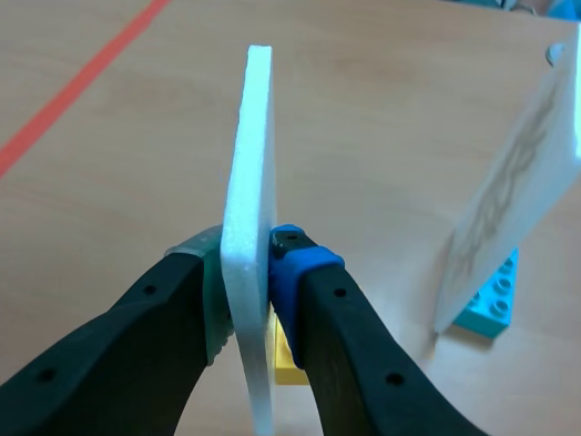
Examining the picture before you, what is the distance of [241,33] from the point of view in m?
0.47

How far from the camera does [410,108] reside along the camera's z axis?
0.40 m

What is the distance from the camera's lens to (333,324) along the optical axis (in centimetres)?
7.8

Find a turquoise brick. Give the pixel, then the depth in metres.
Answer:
(487, 303), 0.249 metres

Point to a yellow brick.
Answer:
(289, 360)

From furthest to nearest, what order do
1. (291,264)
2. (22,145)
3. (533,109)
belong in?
(22,145) → (533,109) → (291,264)

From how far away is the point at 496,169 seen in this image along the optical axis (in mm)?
248

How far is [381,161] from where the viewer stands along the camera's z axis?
35.3cm

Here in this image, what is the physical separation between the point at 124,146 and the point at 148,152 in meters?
0.02

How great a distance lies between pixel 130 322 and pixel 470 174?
32.8 cm

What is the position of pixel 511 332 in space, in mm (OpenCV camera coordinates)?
(137, 71, 262)

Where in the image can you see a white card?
(245,191)

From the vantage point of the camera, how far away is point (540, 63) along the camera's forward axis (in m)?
0.46

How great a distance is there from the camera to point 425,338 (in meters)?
0.26

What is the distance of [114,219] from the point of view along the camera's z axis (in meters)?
0.30

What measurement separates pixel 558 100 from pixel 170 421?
0.18m

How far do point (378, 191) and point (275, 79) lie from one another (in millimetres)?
163

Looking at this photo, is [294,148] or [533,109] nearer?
[533,109]

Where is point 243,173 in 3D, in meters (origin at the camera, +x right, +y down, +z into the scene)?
(-0.009, -0.009, 0.088)

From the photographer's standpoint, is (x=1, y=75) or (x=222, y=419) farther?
(x=1, y=75)
